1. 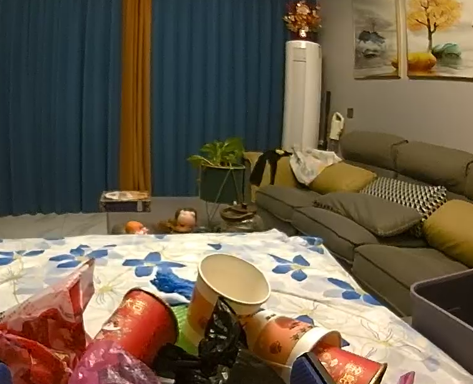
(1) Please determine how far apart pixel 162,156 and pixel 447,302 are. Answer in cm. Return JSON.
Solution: {"answer_cm": 313.1}
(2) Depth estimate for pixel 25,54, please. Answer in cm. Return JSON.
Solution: {"answer_cm": 285.1}
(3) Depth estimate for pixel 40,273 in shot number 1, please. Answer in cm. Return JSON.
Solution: {"answer_cm": 51.4}
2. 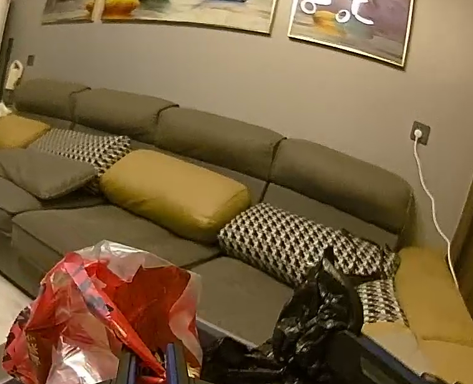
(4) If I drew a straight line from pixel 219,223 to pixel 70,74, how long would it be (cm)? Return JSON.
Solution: {"answer_cm": 176.9}
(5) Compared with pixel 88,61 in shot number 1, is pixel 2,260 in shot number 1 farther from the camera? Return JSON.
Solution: {"answer": false}
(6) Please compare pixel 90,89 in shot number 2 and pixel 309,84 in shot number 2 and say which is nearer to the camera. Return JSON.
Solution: {"answer": "pixel 309,84 in shot number 2"}
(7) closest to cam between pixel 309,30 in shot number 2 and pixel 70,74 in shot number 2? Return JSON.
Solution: {"answer": "pixel 309,30 in shot number 2"}
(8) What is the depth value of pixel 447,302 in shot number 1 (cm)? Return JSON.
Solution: {"answer_cm": 53.8}
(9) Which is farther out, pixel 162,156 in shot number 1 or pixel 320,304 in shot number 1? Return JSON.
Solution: {"answer": "pixel 162,156 in shot number 1"}
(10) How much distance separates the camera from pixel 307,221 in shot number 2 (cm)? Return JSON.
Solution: {"answer_cm": 147.9}
